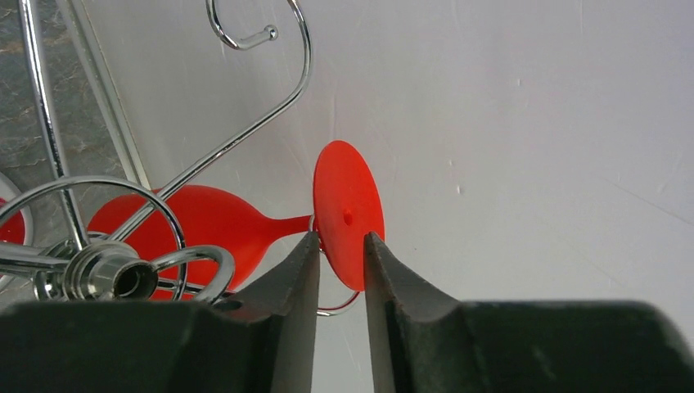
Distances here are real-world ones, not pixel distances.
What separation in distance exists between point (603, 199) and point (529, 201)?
4.1 cm

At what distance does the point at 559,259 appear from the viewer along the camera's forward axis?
0.792 feet

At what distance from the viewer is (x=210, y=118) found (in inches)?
14.64

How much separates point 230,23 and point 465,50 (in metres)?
0.21

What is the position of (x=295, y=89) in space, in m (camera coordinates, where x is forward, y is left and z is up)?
(0.307, 0.044, 0.094)

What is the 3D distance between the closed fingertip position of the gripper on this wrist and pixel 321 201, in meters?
0.02

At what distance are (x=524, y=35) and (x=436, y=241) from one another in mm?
156

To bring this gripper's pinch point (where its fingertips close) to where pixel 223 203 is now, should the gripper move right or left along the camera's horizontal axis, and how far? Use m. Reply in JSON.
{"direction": "left", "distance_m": 0.075}

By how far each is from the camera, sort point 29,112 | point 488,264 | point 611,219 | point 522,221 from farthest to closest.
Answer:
point 29,112 → point 488,264 → point 522,221 → point 611,219

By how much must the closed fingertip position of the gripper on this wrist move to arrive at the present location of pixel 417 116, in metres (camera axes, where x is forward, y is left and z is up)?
(0.111, -0.055, 0.076)

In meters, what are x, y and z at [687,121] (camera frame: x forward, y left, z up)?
(0.186, -0.181, 0.040)

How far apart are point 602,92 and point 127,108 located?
1.481ft

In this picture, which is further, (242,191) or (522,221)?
(242,191)

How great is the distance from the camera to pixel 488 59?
22.4 cm

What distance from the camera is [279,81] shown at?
312mm

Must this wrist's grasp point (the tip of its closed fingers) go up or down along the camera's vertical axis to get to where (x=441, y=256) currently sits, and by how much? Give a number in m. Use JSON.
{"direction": "down", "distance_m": 0.031}

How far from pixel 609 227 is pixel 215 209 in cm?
24.6

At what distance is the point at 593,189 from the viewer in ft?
0.71

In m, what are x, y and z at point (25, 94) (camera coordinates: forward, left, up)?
(0.337, 0.307, 0.099)

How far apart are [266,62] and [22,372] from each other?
31.6 centimetres

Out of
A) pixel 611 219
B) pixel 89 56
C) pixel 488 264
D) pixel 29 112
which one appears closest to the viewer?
pixel 611 219

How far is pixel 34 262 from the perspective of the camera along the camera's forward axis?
0.302 feet

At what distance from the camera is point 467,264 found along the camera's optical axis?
0.915 feet

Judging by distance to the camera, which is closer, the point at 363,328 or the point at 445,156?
the point at 445,156

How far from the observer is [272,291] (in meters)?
0.08

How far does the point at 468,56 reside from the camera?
9.05 inches

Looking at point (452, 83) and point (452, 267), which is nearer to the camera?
point (452, 83)
